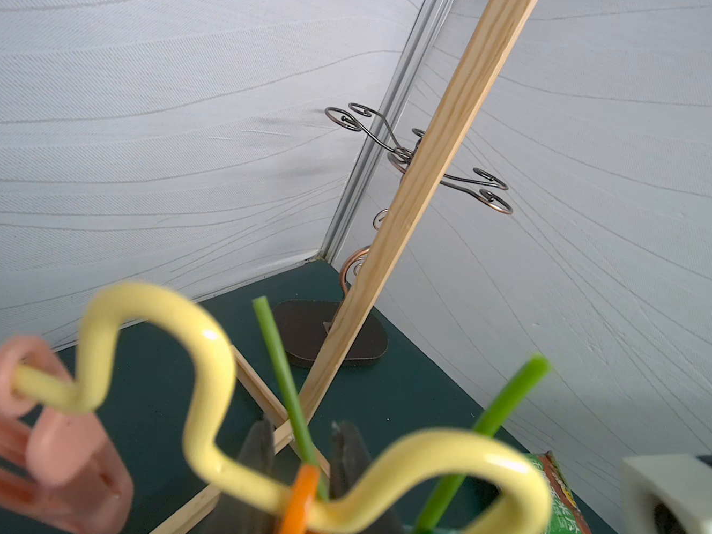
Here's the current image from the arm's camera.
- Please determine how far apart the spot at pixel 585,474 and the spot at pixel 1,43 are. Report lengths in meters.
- Around 0.885 m, point to point.
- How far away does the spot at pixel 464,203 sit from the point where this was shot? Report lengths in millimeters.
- I'd say 649 mm.
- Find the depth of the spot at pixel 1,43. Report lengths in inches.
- About 8.9 in from the camera.
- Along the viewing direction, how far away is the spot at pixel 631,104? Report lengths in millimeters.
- That's 502 mm.
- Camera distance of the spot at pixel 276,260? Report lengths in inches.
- 27.2 in.
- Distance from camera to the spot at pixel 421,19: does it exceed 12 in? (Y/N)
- Y
